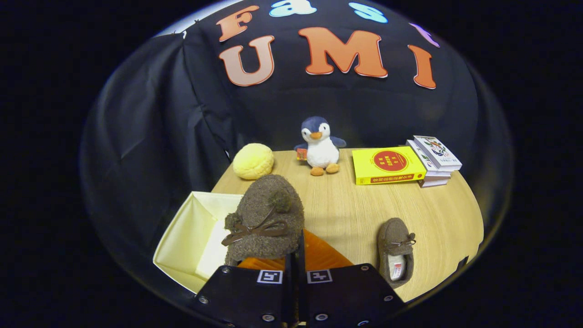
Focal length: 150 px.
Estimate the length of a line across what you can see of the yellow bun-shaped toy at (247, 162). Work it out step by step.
True size ≈ 17.0 cm
Endpoints: (232, 169), (273, 152)
Size in pixels = sqrt((273 - 232)^2 + (169 - 152)^2) = 44 px
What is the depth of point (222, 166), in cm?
93.5
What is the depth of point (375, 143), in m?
0.68
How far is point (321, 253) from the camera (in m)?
0.09
